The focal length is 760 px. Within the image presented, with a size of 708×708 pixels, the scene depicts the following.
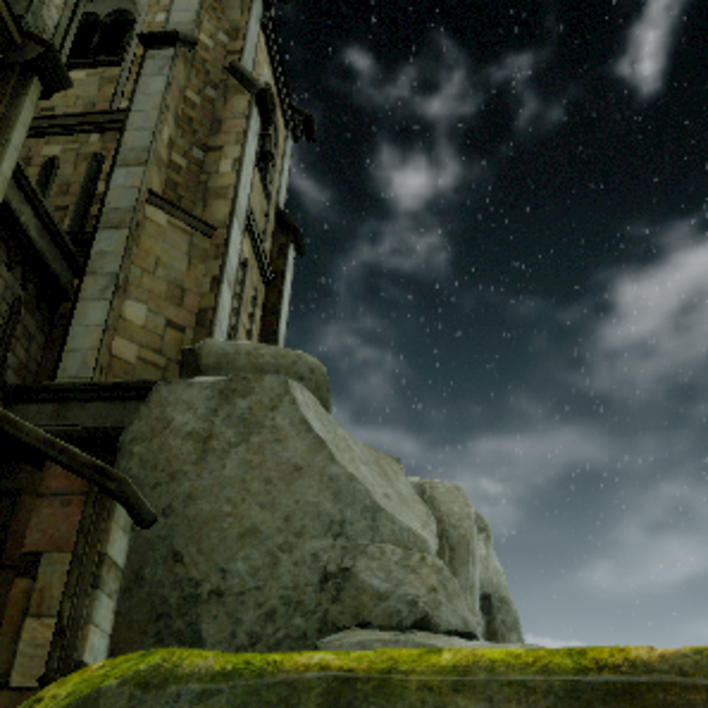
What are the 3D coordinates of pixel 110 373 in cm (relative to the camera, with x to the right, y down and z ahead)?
(-415, 42, 1319)

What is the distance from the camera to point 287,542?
9.40 m

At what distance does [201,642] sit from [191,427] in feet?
10.3

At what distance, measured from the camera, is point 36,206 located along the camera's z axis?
539 inches

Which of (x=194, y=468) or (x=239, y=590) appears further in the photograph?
(x=194, y=468)

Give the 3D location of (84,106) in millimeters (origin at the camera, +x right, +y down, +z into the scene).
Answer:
(-5925, -5198, 18233)

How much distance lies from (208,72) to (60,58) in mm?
6353

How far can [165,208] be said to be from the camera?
1581 cm

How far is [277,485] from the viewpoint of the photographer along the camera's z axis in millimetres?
9943

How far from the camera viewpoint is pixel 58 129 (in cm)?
1770

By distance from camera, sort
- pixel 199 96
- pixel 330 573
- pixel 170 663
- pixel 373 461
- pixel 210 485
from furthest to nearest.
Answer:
pixel 199 96
pixel 373 461
pixel 210 485
pixel 330 573
pixel 170 663

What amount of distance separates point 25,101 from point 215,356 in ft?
15.5

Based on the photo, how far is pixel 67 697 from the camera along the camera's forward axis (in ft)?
9.03

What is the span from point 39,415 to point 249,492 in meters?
4.42

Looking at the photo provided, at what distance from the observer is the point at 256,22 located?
21562mm

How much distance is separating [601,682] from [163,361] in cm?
1263

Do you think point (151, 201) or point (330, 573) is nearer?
point (330, 573)

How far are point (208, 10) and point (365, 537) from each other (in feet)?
50.6

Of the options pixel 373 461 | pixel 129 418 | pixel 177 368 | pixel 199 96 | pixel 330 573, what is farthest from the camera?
pixel 199 96

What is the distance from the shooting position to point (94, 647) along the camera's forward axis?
282 inches

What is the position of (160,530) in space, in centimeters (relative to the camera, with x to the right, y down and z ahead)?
(-255, 235, 977)

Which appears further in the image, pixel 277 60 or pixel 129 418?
pixel 277 60

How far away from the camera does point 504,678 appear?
2.20m
